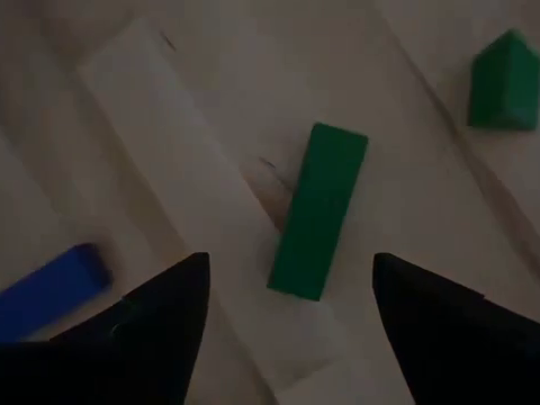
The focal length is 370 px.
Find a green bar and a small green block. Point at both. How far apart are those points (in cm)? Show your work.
Green bar: pixel (316, 210), depth ≈ 15.7 cm
Small green block: pixel (505, 78), depth ≈ 14.7 cm
Offset across the image ≈ 9.2 cm
Depth offset = 15.7 − 14.7 = 1.0 cm
Distance = √(offset across the image² + depth offset²) = √(9.2² + 1.0²) = 9.3 cm
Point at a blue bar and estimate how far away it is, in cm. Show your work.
Location: (35, 294)
Opposite edges: (19, 279), (48, 324)
Apparent size = √((48 − 19)² + (324 − 279)²) = 54 px
Real size ≈ 2.6 cm
Distance from the camera = focal length × real size / apparent size = 370 × 2.6 / 54 = 17.8 cm
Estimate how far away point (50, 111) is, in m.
0.19
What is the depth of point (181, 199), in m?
0.18
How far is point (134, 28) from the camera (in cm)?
18.1
